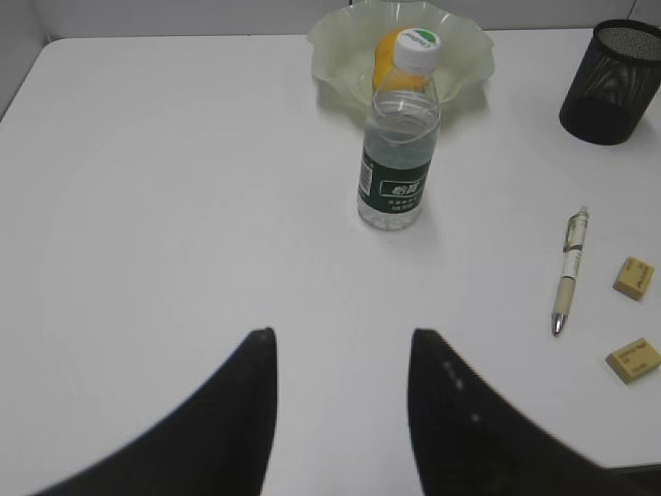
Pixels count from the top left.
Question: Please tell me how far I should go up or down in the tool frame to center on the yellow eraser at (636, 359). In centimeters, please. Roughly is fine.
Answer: Down 14 centimeters

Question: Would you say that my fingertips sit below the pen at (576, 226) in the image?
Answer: Yes

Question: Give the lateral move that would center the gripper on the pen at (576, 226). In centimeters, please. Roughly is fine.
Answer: Right 21 centimeters

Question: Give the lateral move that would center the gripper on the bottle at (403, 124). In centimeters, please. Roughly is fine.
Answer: Right 5 centimeters

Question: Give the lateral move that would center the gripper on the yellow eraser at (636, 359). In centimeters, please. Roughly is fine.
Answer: Right 21 centimeters

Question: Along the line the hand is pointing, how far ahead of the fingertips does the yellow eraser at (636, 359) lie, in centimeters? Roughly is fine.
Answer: Approx. 21 centimeters

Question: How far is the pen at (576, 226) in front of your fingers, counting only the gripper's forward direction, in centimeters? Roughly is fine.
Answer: Approx. 32 centimeters

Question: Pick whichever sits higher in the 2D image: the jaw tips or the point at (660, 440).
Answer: The jaw tips

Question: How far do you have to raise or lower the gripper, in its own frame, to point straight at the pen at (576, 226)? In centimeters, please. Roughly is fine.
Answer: Down 8 centimeters

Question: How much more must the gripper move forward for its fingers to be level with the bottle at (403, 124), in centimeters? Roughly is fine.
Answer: Approx. 27 centimeters

